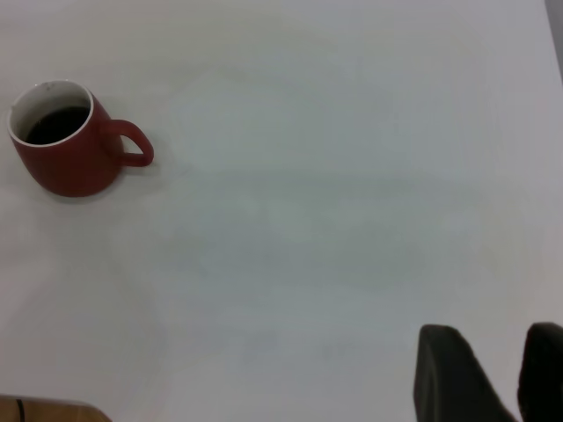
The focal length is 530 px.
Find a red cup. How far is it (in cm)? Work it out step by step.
Position in the image: (79, 164)
Edge pixels: (48, 82), (106, 187)
Size in the image = sqrt((106 - 48)^2 + (187 - 82)^2) = 120 px
Actual size: about 11.8 cm
Depth = focal length * actual size / size in the image = 530 * 11.8 / 120 = 52.1 cm
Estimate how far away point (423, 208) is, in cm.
56.5
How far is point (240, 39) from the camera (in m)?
0.692
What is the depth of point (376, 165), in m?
0.593
